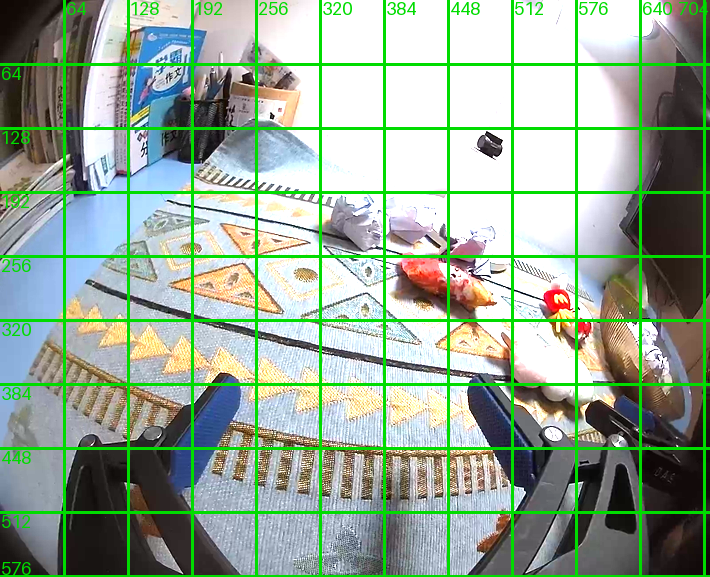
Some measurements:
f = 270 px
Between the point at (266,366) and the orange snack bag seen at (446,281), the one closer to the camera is the point at (266,366).
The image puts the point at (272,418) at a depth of 5.0 inches.
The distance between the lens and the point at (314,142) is 14.1 inches.
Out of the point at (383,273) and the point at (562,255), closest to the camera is the point at (383,273).
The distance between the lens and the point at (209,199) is 9.7 inches.
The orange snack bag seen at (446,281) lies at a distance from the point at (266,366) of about 5.9 inches.
